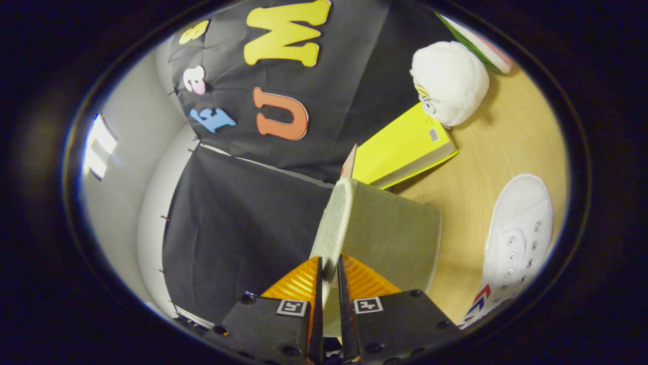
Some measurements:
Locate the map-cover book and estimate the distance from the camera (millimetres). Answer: No map-cover book visible.
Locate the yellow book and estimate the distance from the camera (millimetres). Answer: x=399, y=150, 313 millimetres
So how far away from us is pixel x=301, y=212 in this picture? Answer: 939 millimetres.
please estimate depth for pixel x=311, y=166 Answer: 924 millimetres.
